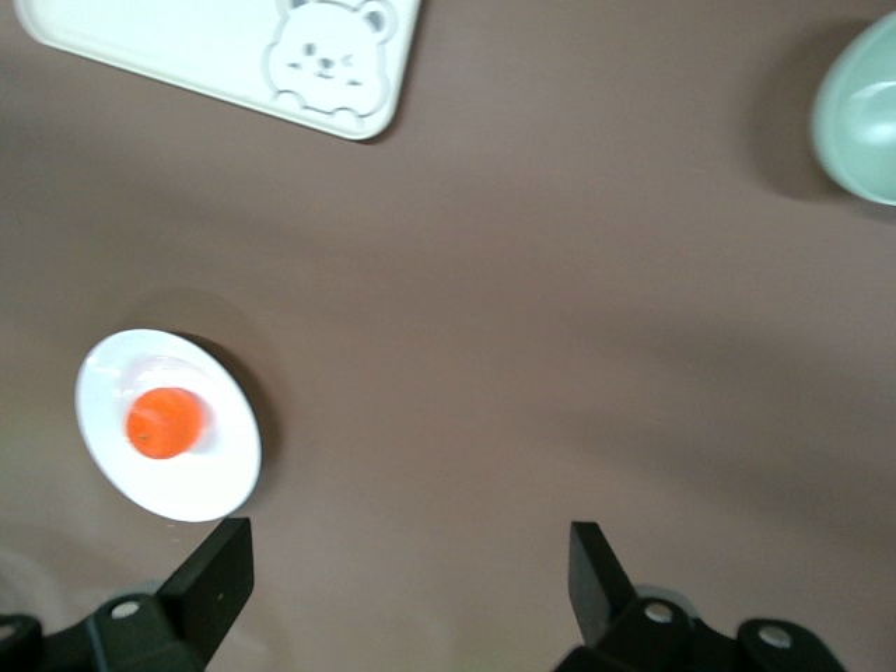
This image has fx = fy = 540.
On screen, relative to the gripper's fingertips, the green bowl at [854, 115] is higher.
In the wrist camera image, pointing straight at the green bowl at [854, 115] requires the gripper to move up.
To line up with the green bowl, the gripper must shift right.
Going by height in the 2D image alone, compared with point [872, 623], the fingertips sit higher.
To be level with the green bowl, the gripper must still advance 23.2 centimeters.
